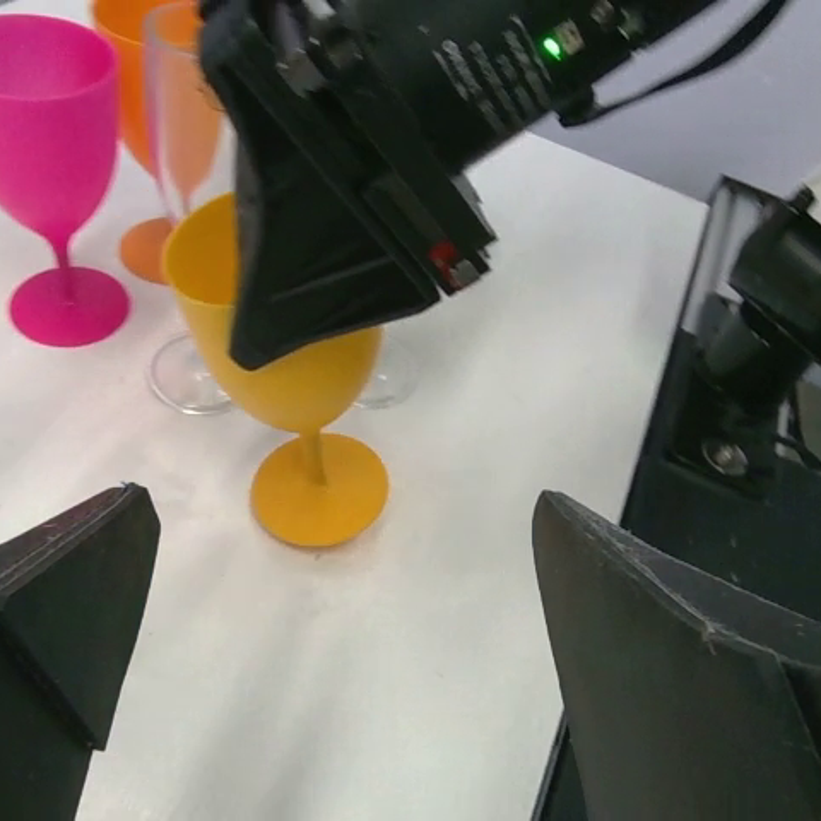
Prompt: Q: lateral offset of the pink goblet from the end effector's fingertips. Measure in mm. Return JSON. Count right as positive.
Response: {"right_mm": -175}

Prompt: What is the depth gap between the gripper fingertips and the pink goblet, along the approach direction only in mm? Return JSON.
Response: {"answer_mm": 306}

